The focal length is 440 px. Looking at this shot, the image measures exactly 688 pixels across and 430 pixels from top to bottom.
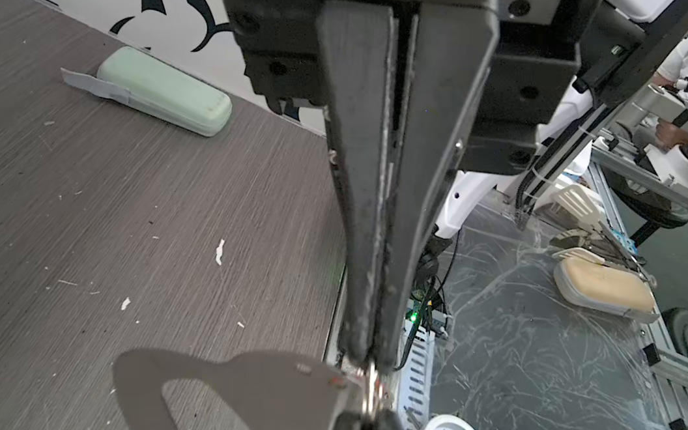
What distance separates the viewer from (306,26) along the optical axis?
116mm

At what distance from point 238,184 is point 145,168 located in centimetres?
11.6

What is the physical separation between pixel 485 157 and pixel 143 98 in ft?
1.85

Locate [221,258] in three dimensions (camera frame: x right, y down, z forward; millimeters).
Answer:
(-142, 45, 526)

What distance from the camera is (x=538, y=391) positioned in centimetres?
56.8

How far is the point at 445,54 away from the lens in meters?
0.10

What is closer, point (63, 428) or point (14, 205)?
point (63, 428)

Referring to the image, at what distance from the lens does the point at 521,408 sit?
1.779 ft

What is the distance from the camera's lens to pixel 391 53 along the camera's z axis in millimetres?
101

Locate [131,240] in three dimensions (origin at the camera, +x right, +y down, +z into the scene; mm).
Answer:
(-234, 24, 498)

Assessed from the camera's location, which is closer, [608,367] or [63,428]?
[63,428]

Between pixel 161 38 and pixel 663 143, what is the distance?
4.136 ft

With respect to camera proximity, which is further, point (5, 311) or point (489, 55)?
point (5, 311)

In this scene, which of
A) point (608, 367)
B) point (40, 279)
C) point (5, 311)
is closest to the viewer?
point (5, 311)

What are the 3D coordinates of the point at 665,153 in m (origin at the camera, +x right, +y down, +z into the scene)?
(0.868, -0.157, 1.130)

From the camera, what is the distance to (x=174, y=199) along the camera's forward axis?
1.809 feet

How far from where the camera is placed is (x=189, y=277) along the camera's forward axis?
1.625 ft

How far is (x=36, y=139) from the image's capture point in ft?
1.75

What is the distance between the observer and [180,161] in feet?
1.94

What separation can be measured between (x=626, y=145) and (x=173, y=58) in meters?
1.16

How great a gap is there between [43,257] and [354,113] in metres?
0.47

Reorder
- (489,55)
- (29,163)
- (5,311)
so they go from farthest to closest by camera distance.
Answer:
(29,163) > (5,311) > (489,55)

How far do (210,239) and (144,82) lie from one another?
0.767ft
